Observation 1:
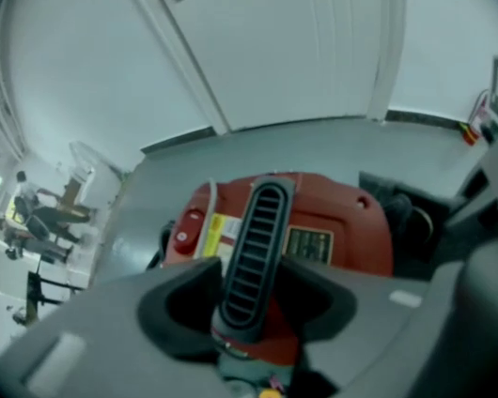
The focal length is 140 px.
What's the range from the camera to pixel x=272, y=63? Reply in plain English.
I'd say 18.9 inches.
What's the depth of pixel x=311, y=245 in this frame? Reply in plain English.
Maybe 4.4 inches.
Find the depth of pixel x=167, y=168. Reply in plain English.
Roughly 38.1 inches.
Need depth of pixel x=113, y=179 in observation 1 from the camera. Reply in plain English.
I'd estimate 62.9 inches.
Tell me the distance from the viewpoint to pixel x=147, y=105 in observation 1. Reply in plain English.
It's roughly 28.5 inches from the lens.
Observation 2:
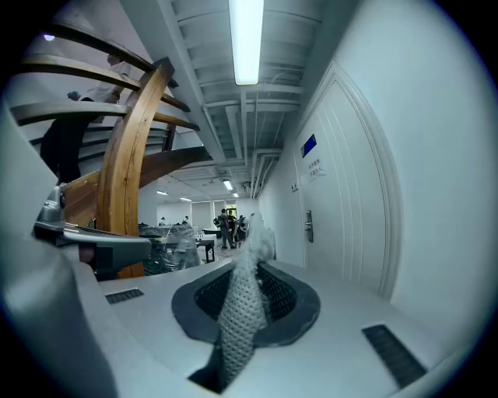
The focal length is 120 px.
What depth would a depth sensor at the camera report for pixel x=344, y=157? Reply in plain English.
24.5 inches or so.
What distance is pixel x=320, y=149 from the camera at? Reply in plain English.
Estimated at 34.6 inches.
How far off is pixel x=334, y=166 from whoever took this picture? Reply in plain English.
It's 29.1 inches away.
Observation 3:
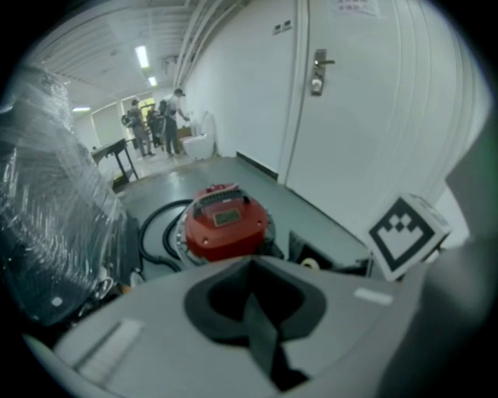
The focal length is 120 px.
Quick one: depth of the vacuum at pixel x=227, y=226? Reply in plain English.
9.4 inches.
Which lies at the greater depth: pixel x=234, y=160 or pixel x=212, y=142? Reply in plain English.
The more distant is pixel x=212, y=142.
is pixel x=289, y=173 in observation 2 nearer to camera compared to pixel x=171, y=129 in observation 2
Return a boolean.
True
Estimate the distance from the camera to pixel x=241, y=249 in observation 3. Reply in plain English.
Approximately 8.7 inches.
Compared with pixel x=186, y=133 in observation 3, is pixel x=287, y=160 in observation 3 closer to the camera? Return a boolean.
True
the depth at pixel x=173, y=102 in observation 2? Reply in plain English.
Around 29.4 inches.
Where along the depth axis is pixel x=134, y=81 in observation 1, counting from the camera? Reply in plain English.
21.7 inches from the camera.
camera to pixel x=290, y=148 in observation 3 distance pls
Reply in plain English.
I'd estimate 35.3 inches.
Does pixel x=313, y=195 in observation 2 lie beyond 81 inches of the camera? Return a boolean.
False
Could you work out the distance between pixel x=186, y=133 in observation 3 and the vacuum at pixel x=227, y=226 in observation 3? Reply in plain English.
Close to 146.2 inches.
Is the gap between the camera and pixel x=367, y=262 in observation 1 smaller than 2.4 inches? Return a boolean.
False
